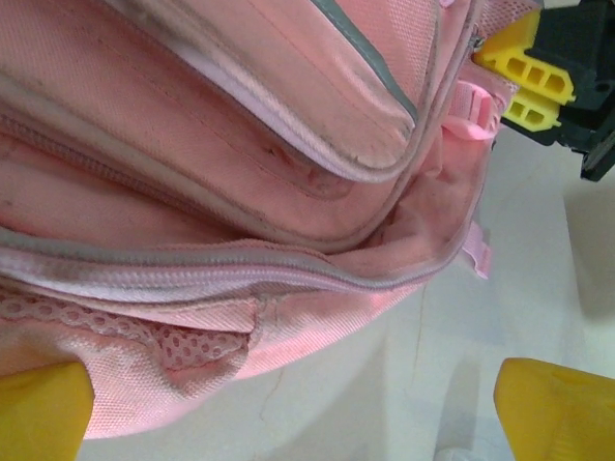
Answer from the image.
What is the Euclidean distance from the gripper fingertips to the backpack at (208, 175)?
=> 2.2 in
